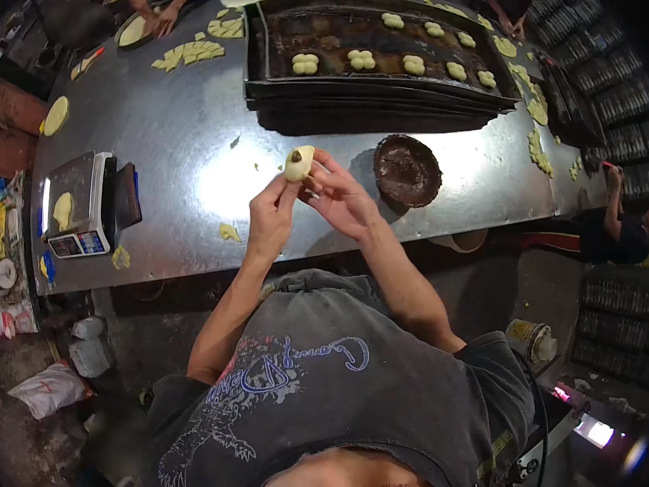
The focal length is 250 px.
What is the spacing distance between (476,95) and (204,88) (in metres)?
0.872

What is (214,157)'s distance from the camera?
0.637m

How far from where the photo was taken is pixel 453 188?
720mm

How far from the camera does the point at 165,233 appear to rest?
2.019 ft

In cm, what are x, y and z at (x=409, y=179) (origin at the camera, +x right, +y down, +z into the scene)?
(25.4, -19.0, 69.4)

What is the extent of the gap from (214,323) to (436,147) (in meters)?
0.764

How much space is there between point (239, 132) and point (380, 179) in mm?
418

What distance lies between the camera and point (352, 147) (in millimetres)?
680

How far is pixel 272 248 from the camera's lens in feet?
1.149

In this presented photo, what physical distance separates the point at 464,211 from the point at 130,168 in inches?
42.95

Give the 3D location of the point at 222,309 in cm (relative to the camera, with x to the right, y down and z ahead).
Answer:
(-15.5, 10.1, 35.0)

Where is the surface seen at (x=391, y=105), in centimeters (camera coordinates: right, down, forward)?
(19.9, -39.7, 62.1)

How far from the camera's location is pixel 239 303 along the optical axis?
0.352 metres

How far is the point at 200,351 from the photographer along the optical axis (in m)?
0.334

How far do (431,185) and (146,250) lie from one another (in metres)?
0.850

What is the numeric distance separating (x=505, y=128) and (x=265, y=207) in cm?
101.1

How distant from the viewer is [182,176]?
62.3 cm

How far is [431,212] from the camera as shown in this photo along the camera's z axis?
2.319 ft
